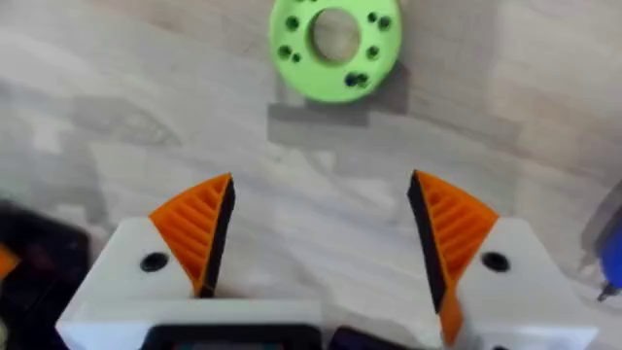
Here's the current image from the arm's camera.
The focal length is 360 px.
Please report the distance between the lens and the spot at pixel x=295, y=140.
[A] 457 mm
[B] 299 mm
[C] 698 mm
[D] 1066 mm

[B]

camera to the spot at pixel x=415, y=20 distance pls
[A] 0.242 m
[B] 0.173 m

[A]

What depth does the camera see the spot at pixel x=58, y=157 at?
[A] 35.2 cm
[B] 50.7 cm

[A]

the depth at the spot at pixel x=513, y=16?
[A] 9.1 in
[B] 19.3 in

[A]

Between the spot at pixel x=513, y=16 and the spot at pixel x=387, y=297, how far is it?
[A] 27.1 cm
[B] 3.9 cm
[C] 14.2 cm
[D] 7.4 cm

[A]

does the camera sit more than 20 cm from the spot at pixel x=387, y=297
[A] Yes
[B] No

[A]

